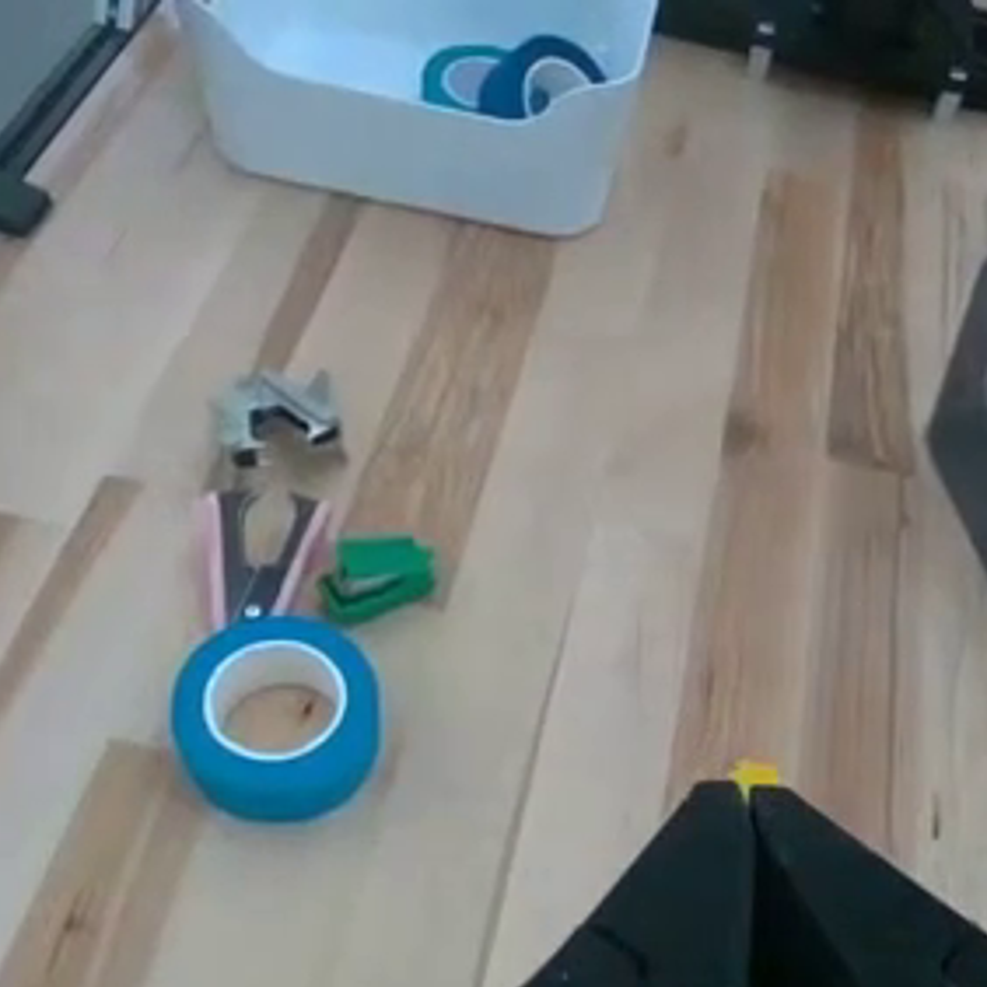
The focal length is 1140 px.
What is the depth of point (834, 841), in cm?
8.8
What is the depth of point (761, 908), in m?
0.09
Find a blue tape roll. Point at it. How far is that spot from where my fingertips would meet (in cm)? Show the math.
Where the fingertips would meet: pixel (745, 830), depth: about 10.9 cm
Blue tape roll: pixel (260, 652), depth: about 35.9 cm
Ahead = object depth - fingertip depth = 35.9 - 10.9 = 25.0 cm
Right of the fingertips: about -12.9 cm
Down from the fingertips: about -1.3 cm
Total distance = sqrt(ahead^2 + right^2 + down^2) = sqrt(25.0^2 + (-12.9)^2 + (-1.3)^2) = 28.2 cm
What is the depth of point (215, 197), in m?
0.50
